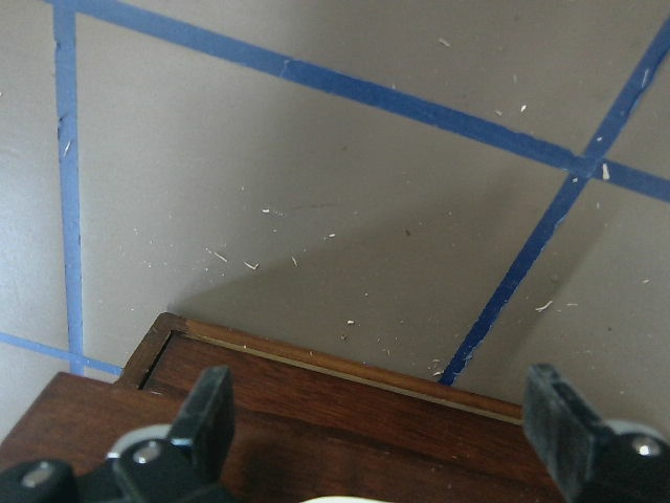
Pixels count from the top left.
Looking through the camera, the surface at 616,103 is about eight inches away.
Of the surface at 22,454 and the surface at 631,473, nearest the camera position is the surface at 631,473.
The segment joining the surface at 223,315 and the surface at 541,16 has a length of nine inches.
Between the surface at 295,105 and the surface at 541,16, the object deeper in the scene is the surface at 295,105.
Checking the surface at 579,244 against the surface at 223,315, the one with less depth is the surface at 579,244.
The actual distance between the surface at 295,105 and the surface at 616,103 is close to five inches.
